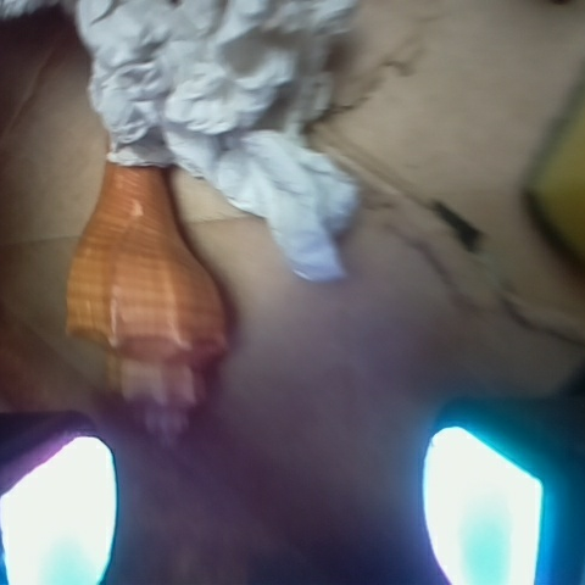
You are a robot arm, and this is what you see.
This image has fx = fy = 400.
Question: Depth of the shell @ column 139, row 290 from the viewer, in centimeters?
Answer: The camera sees the shell @ column 139, row 290 at a depth of 7.8 cm.

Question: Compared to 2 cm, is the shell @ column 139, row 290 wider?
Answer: Yes.

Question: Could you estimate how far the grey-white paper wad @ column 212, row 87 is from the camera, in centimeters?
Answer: The grey-white paper wad @ column 212, row 87 appears at a camera distance of 6.5 cm.

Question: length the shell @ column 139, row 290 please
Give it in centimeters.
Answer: The object referred to as the shell @ column 139, row 290 is roughly 4.7 cm long.

